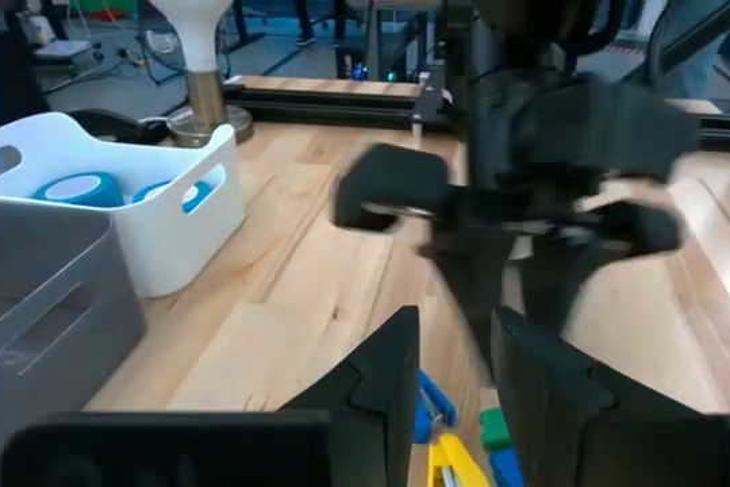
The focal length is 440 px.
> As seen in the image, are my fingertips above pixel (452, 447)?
Yes
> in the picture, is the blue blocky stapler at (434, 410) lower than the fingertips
Yes
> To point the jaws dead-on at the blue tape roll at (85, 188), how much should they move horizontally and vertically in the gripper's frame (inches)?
Left by 12 in, down by 1 in
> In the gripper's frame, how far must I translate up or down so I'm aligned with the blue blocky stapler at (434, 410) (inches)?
Down by 4 in
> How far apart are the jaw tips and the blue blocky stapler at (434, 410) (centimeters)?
14 cm
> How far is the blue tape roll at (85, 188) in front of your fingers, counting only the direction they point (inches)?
11 in
